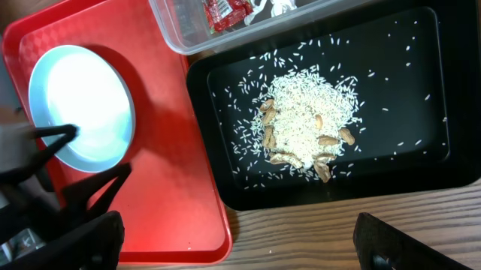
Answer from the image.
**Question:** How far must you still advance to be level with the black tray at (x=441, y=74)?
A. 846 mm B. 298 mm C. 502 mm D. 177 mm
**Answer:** D.

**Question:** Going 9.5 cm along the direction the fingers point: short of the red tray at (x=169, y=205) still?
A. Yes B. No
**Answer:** A.

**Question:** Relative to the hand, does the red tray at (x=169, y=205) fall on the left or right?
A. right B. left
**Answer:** B.

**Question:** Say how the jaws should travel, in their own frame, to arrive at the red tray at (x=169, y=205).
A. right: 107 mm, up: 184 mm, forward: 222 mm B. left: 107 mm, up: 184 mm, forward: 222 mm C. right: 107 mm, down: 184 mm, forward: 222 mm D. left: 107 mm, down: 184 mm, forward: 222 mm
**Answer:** D.

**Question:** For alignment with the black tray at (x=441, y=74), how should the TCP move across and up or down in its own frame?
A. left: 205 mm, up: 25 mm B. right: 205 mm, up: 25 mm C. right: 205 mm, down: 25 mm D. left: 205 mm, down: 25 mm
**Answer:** B.

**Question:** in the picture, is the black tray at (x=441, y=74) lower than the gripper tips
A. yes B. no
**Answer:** B.

